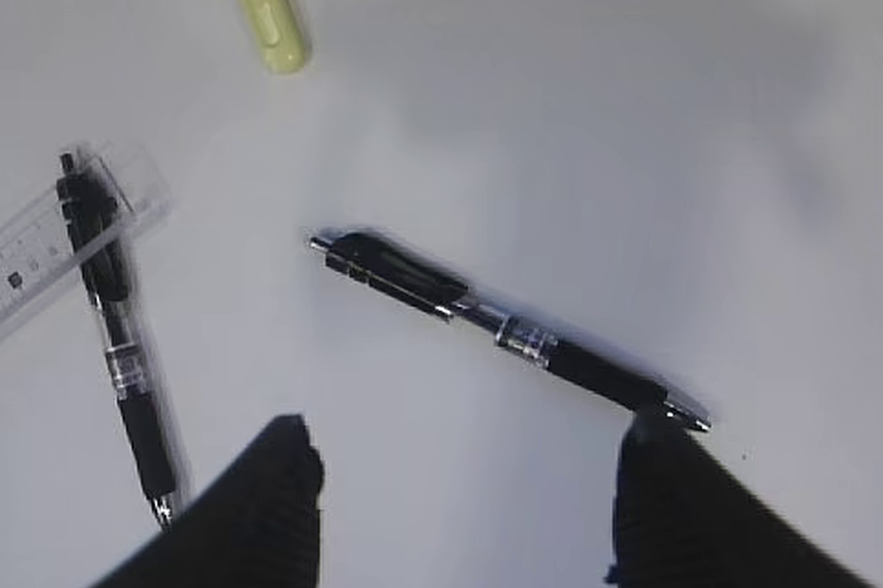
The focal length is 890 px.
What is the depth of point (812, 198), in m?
0.279
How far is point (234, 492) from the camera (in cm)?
9.3
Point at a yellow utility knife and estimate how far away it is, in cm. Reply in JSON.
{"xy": [278, 33], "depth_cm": 31.4}
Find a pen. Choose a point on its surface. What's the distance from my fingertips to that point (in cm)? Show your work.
Where the fingertips would meet: at (458, 439), depth ≈ 12.1 cm
Pen: at (361, 256), depth ≈ 30.9 cm
Forward = object depth - fingertip depth = 30.9 - 12.1 = 18.8 cm
Right of the fingertips ≈ -3.6 cm
Down from the fingertips ≈ -2.4 cm
Straight-line distance = √(forward² + right² + down²) = √(18.8² + (-3.6)² + (-2.4)²) = 19.3 cm
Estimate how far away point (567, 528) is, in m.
0.304
